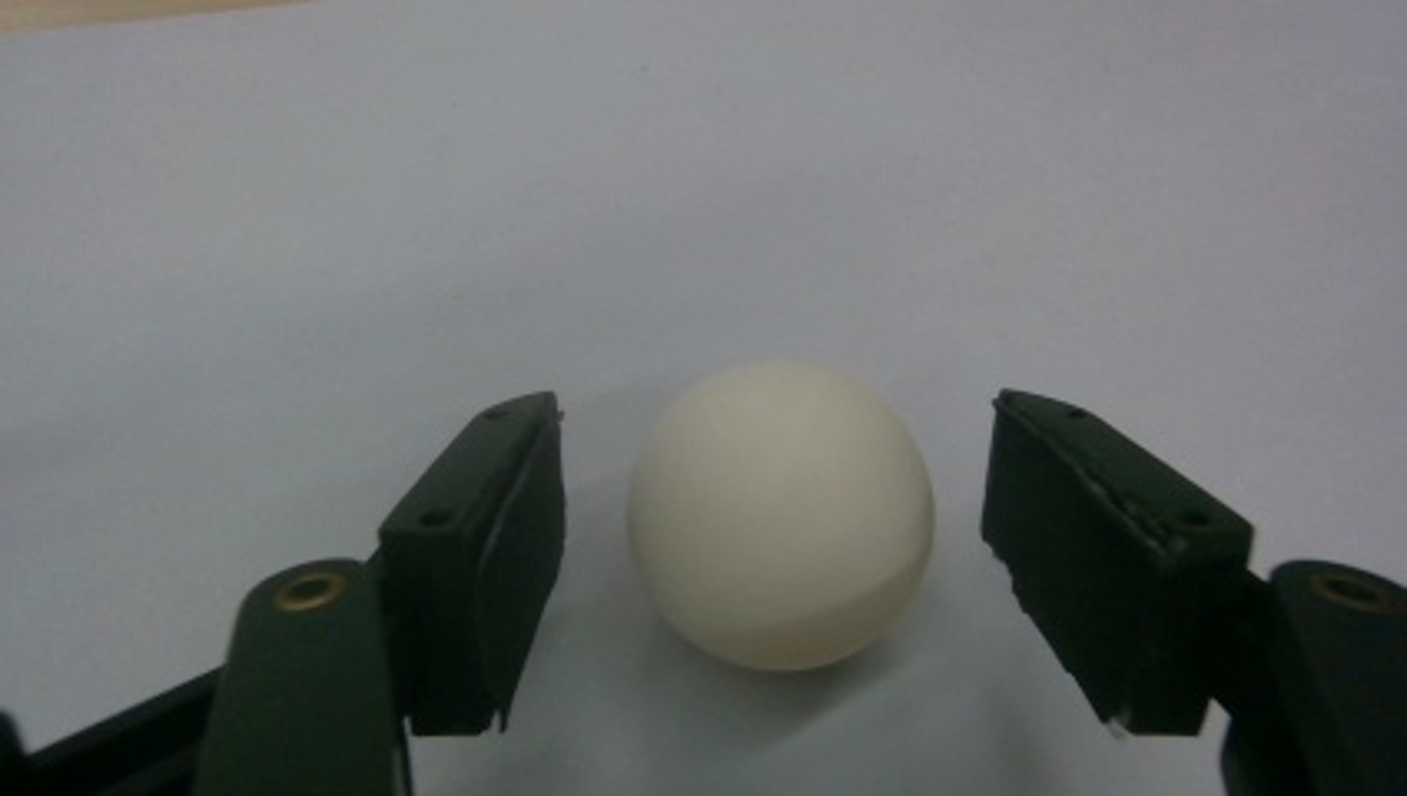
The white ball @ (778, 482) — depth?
That's 81 millimeters.
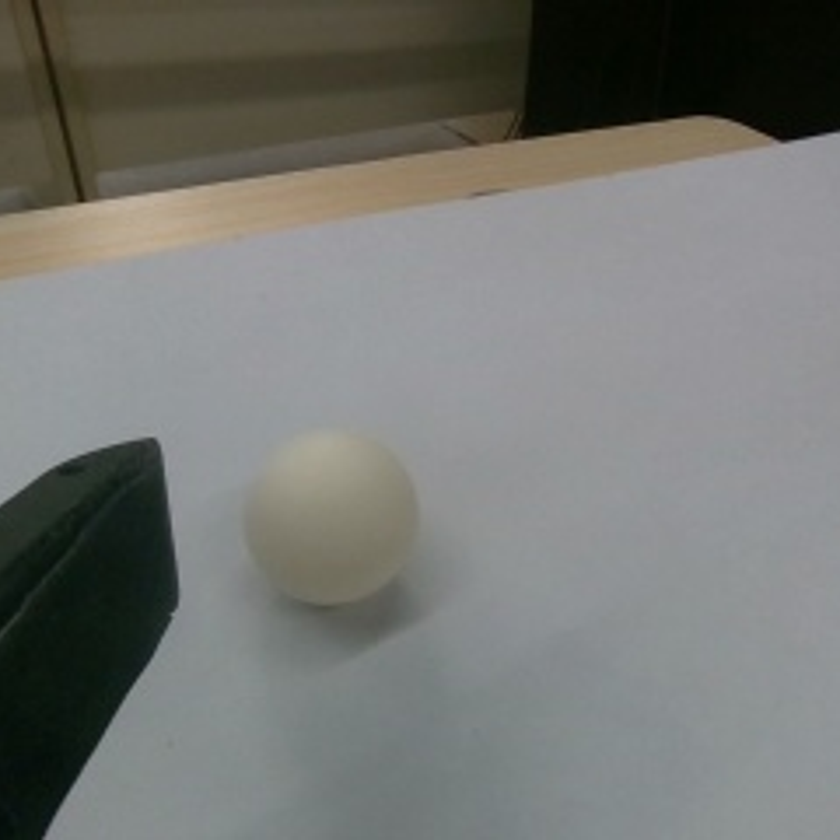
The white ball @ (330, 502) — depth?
That's 162 millimeters.
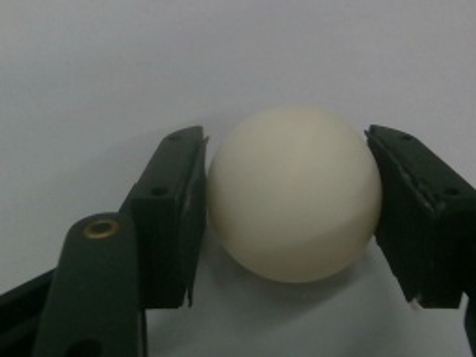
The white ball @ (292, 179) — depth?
That's 75 millimeters.
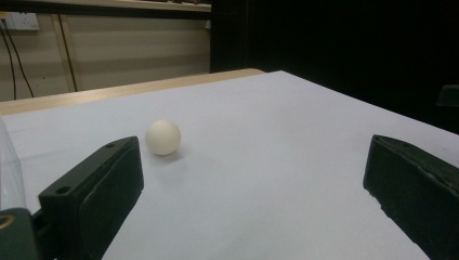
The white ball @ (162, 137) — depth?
That's 254 millimeters.
